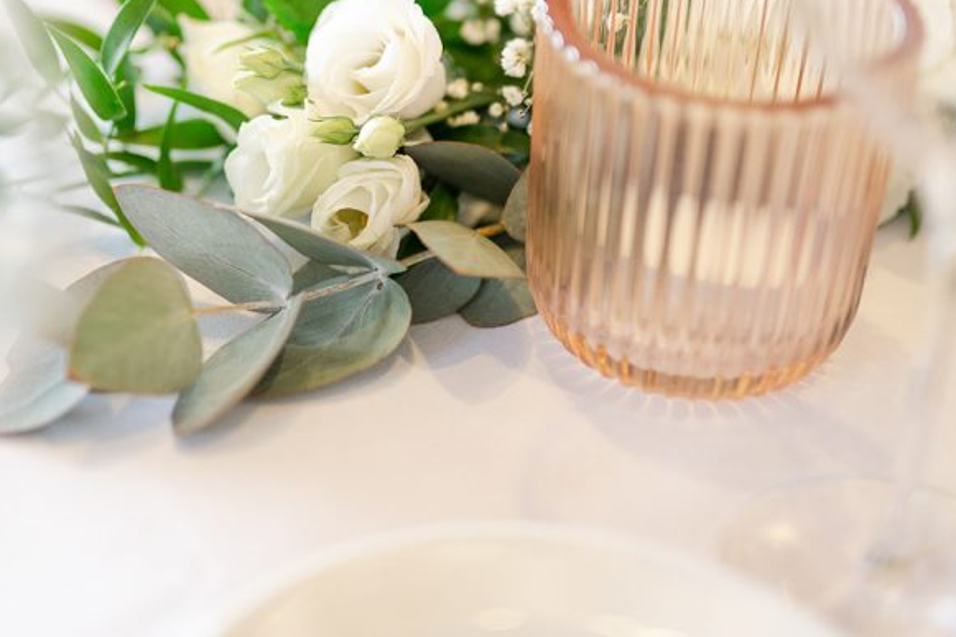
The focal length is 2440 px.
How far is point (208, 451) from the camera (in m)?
0.516
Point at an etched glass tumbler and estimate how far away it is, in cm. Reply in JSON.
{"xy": [706, 158], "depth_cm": 49.0}
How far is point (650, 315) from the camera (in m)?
0.515
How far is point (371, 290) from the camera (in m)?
0.541
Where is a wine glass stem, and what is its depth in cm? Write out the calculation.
Pixel: (922, 405)
Edge pixels: (887, 567), (951, 249)
Size in pixels = √((951 - 887)² + (567 - 249)²) = 324 px
Real size ≈ 6.2 cm
Depth = focal length × real size / size in pixels = 2440 × 6.2 / 324 = 46.7 cm
